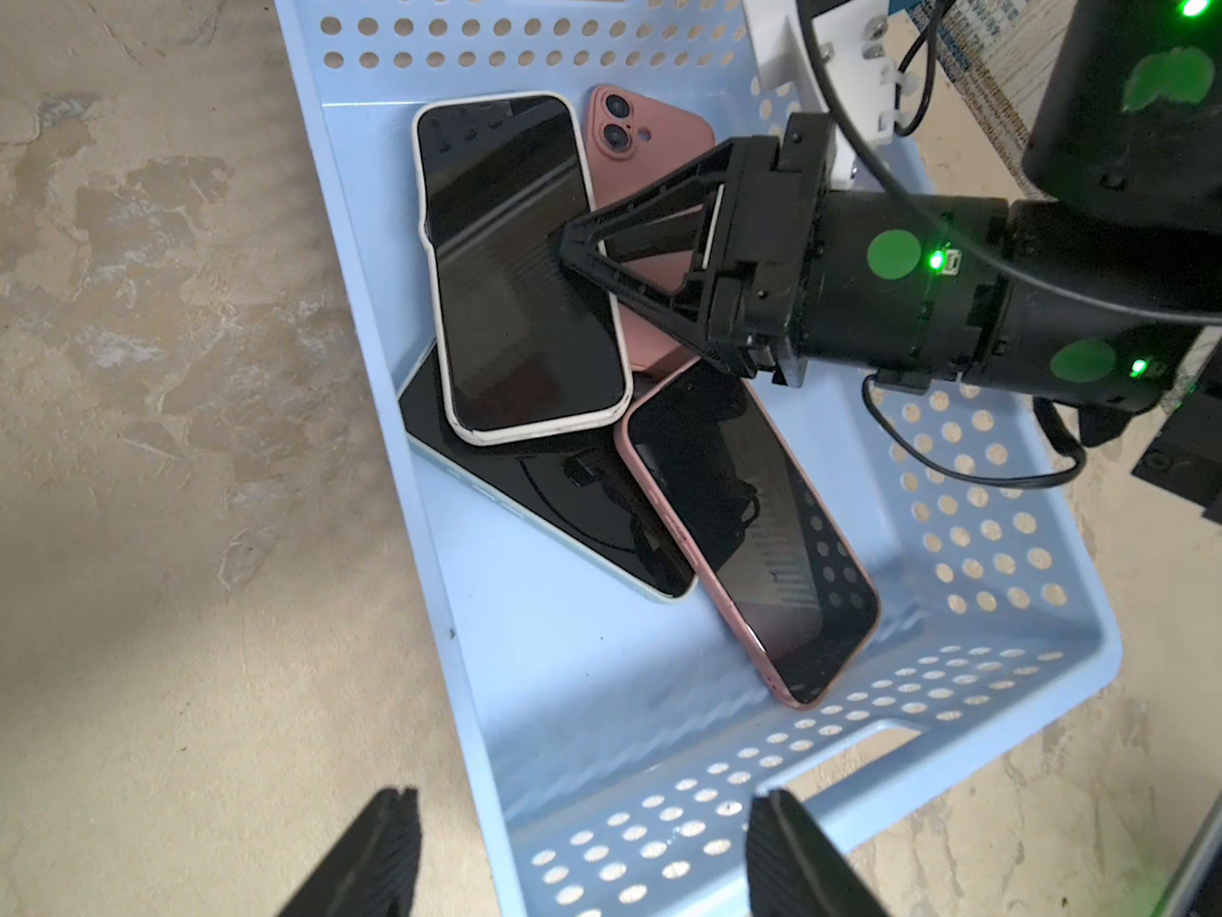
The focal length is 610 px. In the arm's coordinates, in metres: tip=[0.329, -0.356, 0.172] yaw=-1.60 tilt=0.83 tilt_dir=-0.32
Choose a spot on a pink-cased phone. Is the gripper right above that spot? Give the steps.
Pink-cased phone: at (661, 135)
Where the gripper would land: (469, 744)
Error right in the image ≈ 0.077 m
Error up in the image ≈ 0.271 m
Image right, in the arm's axes = (cos(yaw), sin(yaw)) = (cos(-1.60), sin(-1.60)) = (-0.029, -1.000)
Image up, in the arm's axes = (-sin(yaw), cos(yaw)) = (1.000, -0.029)
Move = error right × image right + error up × image up = 0.077 × (-0.029, -1.000) + 0.271 × (1.000, -0.029) = (0.269, -0.085) m
Target = tip + move = (0.329, -0.356) + (0.269, -0.085) = (0.598, -0.441) m
Distance to move = √(0.269² + (-0.085)²) = 0.282 m
Lined up (within 0.02 m)? 0.282 ≥ 0.02, so no
